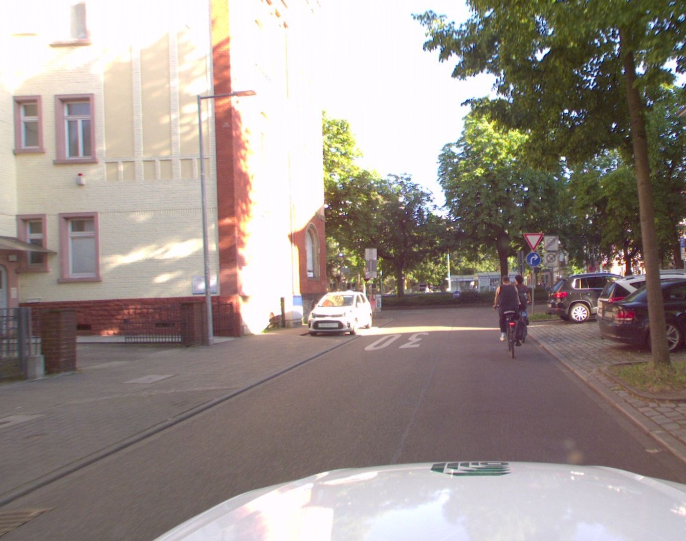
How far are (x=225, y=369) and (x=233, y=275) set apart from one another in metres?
7.26

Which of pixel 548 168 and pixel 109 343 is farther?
pixel 109 343

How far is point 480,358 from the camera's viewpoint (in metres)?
9.26

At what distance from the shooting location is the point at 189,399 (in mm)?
7736

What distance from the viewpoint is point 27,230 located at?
19479 millimetres

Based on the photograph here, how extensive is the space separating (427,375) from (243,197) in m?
12.0

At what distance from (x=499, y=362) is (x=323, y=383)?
3.28 metres

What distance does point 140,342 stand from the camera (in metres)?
15.6

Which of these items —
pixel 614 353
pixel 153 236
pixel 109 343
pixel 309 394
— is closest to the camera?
pixel 309 394

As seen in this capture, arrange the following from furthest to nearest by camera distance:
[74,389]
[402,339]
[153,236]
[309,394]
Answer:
1. [153,236]
2. [402,339]
3. [74,389]
4. [309,394]

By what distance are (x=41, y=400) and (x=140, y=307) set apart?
33.6ft

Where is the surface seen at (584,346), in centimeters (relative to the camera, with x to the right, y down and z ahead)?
(527, 165, 943)

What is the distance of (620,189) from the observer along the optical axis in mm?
23192

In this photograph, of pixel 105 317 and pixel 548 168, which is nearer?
pixel 548 168

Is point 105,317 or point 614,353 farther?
point 105,317

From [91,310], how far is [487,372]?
15.1 m

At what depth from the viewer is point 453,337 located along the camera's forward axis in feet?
44.3

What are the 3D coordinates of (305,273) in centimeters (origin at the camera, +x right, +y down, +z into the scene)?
(-146, 17, 2322)

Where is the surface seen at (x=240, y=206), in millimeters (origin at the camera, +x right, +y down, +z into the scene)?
(-3245, -2146, 17802)

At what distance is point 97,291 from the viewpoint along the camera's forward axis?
18.6m

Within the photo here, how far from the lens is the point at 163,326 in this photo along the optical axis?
18177 millimetres

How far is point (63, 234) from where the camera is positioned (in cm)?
1898

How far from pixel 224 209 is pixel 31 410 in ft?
34.4
